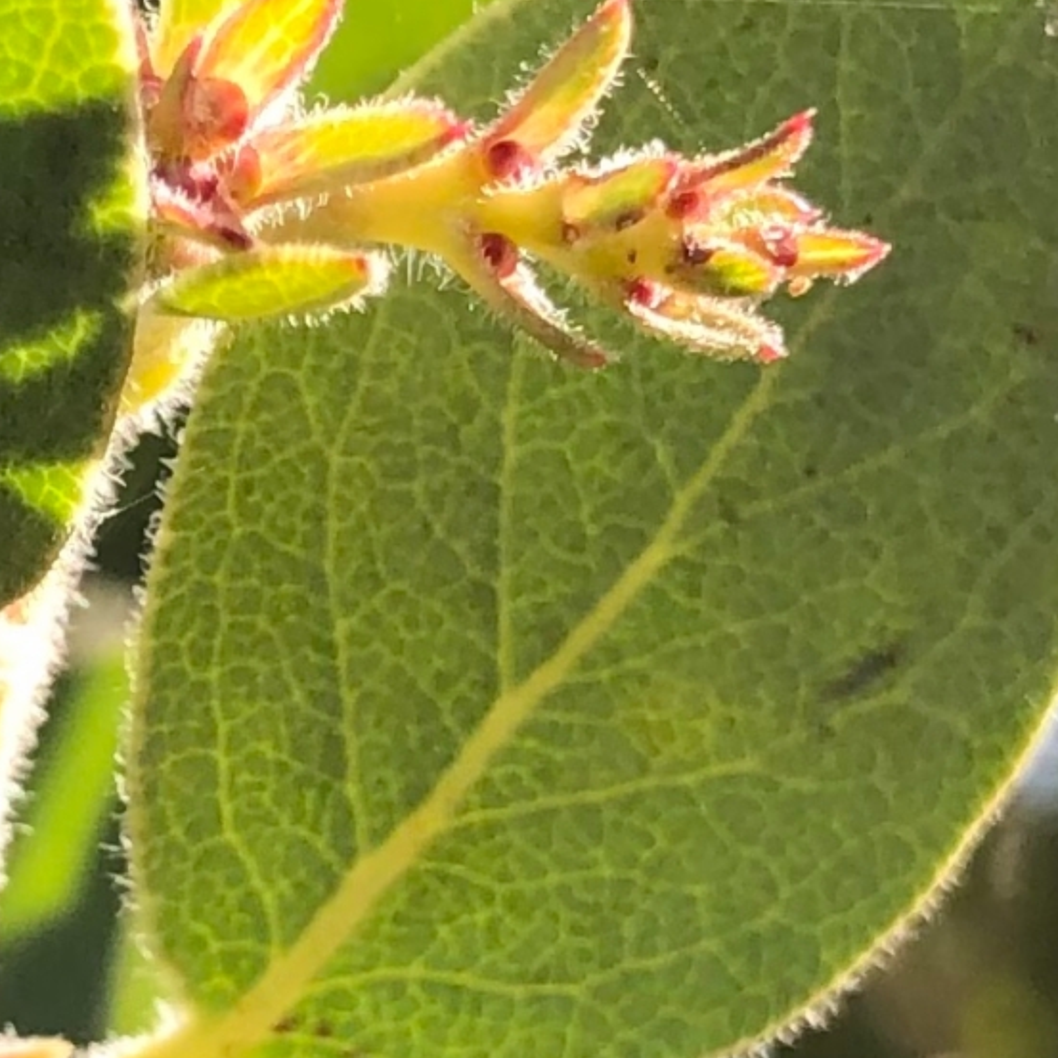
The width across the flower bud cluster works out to 0.8cm.
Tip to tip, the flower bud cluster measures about 1.9cm.
